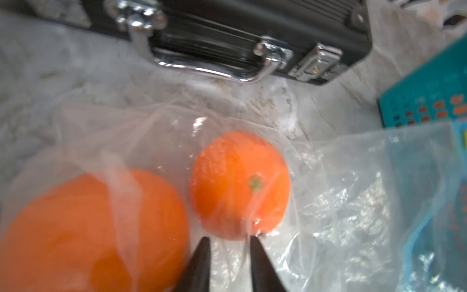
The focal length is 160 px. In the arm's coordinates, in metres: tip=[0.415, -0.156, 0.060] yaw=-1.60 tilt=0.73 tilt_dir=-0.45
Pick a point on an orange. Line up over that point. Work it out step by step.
Orange: at (240, 180)
Spot straight below the gripper: (226, 240)
Gap right in the picture ≈ 0.006 m
Gap up in the picture ≈ 0.034 m
Picture right, in the arm's axes = (cos(yaw), sin(yaw)) = (cos(-1.60), sin(-1.60)) = (-0.029, -1.000)
Picture up, in the arm's axes = (-sin(yaw), cos(yaw)) = (1.000, -0.029)
Move = gap right * picture right + gap up * picture up = 0.006 * (-0.029, -1.000) + 0.034 * (1.000, -0.029) = (0.034, -0.007) m
New position = tip + move = (0.415, -0.156) + (0.034, -0.007) = (0.449, -0.163) m
Distance to move = sqrt(0.034^2 + (-0.007)^2) = 0.035 m
Lined up before the move (within 0.02 m)? 0.035 >= 0.02, so no
